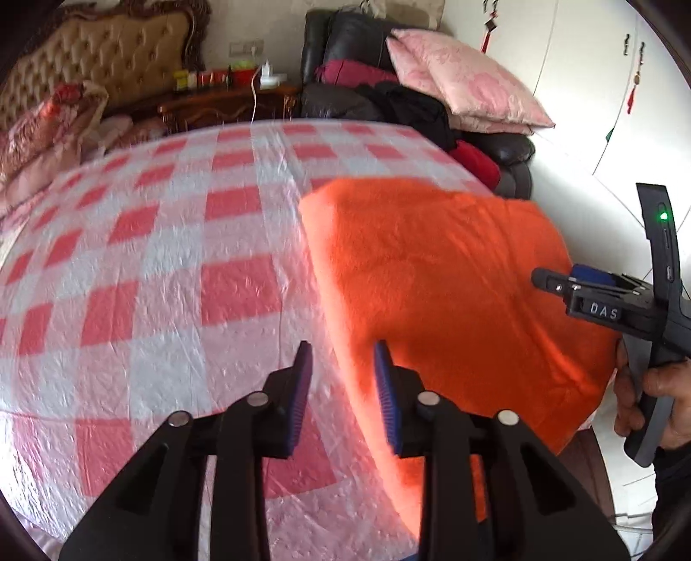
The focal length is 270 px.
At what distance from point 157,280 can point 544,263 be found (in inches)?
13.63

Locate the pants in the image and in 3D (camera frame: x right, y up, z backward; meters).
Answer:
[432,276], at (0.058, 0.005, -0.168)

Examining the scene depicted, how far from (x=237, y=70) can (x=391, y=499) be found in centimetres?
129.2

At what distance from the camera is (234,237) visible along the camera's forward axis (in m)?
0.208

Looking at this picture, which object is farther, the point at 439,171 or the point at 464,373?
the point at 439,171

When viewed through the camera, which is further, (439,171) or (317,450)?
(439,171)

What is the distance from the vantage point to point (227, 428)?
0.197 ft

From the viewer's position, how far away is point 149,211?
21.4cm

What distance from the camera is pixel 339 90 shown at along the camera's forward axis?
696 millimetres

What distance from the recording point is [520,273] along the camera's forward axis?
0.192m

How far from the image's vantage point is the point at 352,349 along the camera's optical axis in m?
0.145

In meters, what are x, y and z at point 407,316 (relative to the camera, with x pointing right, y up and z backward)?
(0.036, -0.019, -0.149)

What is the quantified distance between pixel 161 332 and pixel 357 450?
145mm

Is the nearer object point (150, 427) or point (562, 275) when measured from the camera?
point (150, 427)

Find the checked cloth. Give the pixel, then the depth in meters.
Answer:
(151, 281), 0.168 meters

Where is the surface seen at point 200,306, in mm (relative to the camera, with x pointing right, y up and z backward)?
(-100, -15, -165)

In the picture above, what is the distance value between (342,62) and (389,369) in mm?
1062

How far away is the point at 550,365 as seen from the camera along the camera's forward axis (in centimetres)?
14.5

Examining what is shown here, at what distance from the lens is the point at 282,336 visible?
6.43 inches
